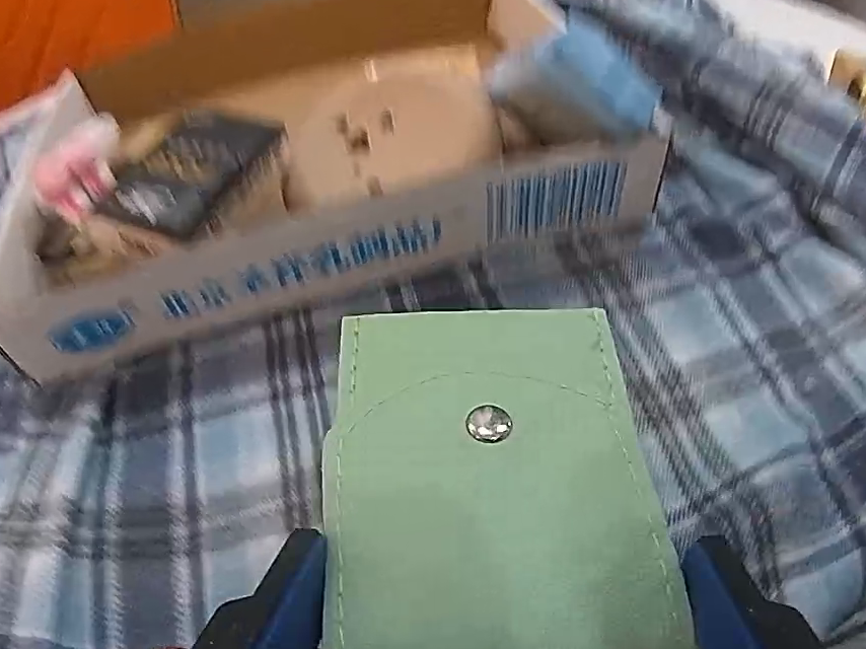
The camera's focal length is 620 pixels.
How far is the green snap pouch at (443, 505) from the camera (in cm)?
12.9
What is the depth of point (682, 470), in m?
0.17
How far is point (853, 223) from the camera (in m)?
0.21
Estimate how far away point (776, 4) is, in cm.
38.9
